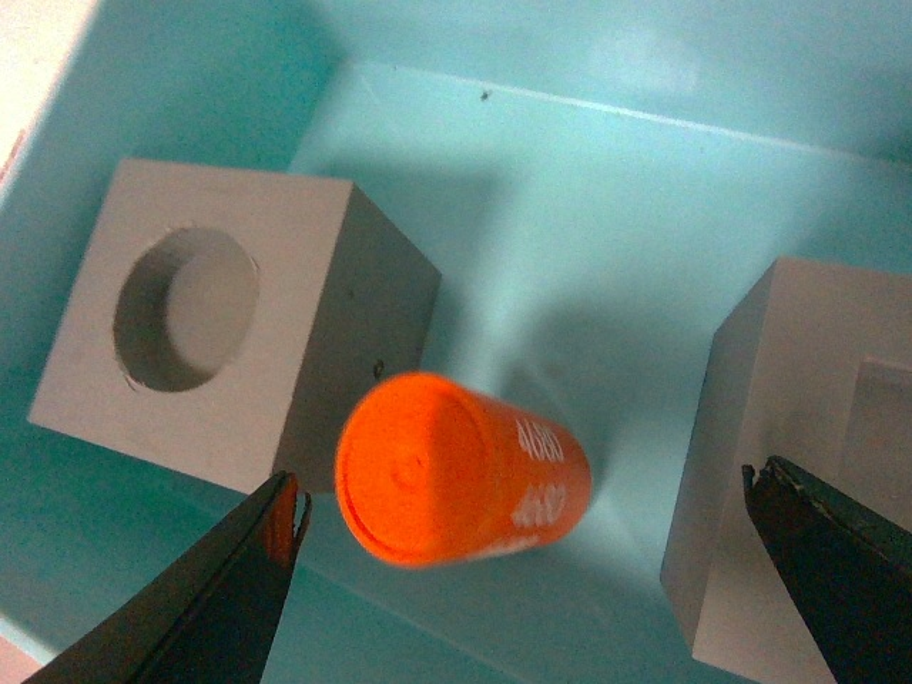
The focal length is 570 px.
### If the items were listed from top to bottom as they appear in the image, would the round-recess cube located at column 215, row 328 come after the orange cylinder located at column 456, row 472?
no

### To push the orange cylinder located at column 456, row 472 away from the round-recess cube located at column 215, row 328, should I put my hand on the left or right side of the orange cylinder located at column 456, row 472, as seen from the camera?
left

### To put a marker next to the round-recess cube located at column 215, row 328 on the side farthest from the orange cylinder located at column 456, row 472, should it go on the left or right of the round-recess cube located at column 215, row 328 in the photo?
left

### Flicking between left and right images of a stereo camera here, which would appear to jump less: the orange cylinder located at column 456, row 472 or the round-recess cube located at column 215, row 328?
the round-recess cube

